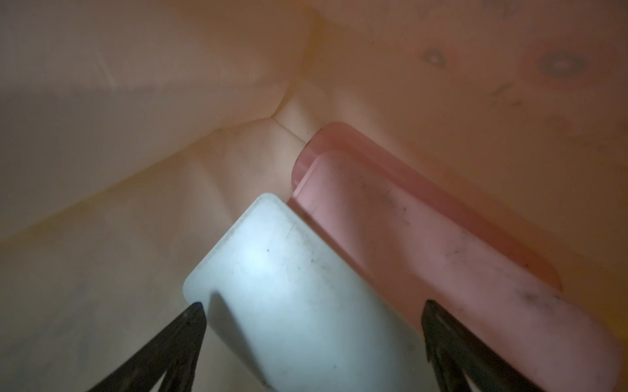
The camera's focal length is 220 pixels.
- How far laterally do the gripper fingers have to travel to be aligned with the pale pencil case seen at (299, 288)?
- Around 0.6 cm left.
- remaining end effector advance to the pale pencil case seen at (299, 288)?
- I'd say 1.5 cm.
